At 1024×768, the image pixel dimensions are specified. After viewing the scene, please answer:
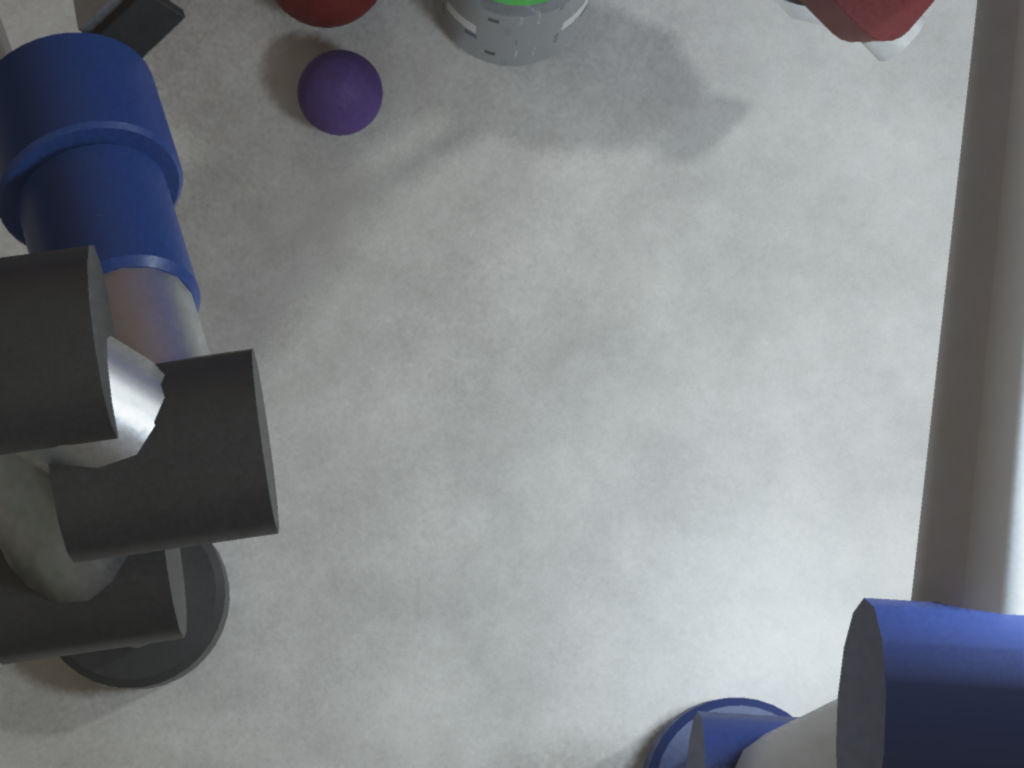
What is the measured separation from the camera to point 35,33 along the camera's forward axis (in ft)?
3.722

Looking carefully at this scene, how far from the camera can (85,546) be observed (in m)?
0.783

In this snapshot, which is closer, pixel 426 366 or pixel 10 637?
pixel 10 637

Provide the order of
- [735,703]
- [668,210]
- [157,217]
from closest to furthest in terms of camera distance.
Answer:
[157,217] → [735,703] → [668,210]

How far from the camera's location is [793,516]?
1113 millimetres

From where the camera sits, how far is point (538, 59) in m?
1.133

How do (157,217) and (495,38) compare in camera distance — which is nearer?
(157,217)

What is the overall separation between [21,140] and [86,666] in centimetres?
29.4

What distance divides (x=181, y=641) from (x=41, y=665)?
8.0 centimetres

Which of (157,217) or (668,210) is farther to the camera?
(668,210)

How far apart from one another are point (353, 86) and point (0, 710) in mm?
349

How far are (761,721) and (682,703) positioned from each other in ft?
0.539

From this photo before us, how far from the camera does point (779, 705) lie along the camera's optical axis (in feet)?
3.600

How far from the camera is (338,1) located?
3.588 feet

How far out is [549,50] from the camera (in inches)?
44.32

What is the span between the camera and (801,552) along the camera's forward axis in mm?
1110

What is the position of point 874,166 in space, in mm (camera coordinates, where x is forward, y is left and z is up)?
(1143, -186, 112)

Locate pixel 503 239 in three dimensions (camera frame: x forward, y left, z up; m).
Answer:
(1.128, 0.004, 0.073)

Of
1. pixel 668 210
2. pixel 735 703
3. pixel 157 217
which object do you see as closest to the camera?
pixel 157 217

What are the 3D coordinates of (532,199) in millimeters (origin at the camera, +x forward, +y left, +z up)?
(1132, -10, 94)

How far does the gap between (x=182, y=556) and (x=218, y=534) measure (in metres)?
0.275

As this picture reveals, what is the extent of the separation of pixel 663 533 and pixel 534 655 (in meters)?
0.088

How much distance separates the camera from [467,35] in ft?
3.643
